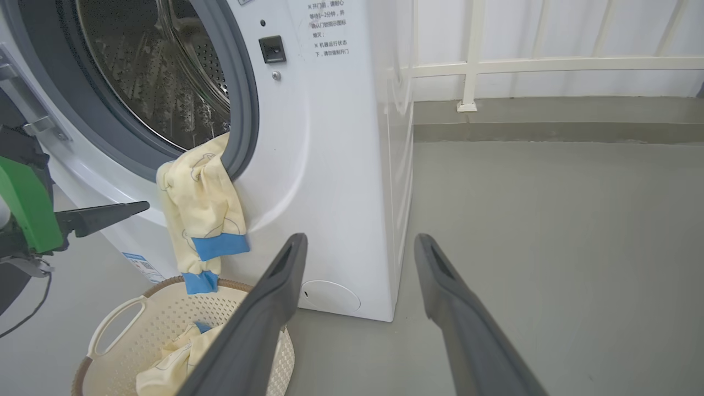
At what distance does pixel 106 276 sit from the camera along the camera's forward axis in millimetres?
685

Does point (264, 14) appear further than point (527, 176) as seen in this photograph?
No

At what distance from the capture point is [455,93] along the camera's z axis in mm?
1049

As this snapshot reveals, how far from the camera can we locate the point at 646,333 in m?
0.405

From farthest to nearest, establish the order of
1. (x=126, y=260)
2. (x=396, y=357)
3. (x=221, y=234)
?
(x=126, y=260)
(x=396, y=357)
(x=221, y=234)

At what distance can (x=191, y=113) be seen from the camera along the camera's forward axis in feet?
1.954

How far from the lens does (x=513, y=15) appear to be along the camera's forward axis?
0.851 meters

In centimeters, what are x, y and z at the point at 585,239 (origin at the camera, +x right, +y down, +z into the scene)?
(50.8, 9.2, 57.1)

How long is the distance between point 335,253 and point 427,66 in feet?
2.725

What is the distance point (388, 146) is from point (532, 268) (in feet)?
1.485

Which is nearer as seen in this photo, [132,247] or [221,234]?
[221,234]

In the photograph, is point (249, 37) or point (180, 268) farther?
point (180, 268)

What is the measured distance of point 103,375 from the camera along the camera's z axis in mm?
374

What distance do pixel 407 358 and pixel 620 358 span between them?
322 millimetres

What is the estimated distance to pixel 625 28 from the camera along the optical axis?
2.584 ft

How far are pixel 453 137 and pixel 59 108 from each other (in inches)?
39.34

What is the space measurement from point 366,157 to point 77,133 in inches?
16.92

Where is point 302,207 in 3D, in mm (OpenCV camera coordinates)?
(-59, 13, 334)

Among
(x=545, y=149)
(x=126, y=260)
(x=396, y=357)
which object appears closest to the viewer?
(x=396, y=357)

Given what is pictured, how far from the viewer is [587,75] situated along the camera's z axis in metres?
0.950

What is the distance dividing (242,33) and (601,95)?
129.1cm

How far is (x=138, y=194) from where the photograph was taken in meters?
0.431

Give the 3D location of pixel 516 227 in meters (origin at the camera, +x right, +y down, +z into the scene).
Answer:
(0.387, 0.071, 0.628)
